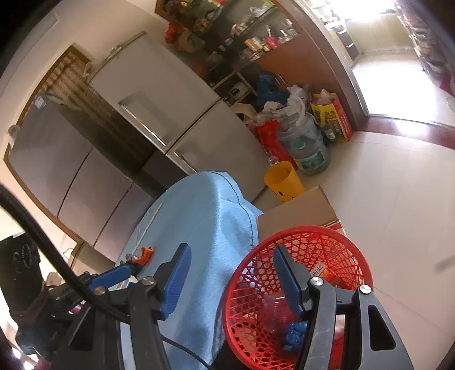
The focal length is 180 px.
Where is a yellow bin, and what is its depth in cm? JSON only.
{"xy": [286, 180], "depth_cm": 90.6}
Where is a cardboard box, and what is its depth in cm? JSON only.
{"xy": [312, 208], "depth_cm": 43.0}
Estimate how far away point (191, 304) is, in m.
0.259
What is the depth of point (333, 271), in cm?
25.6
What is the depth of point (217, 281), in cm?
28.8
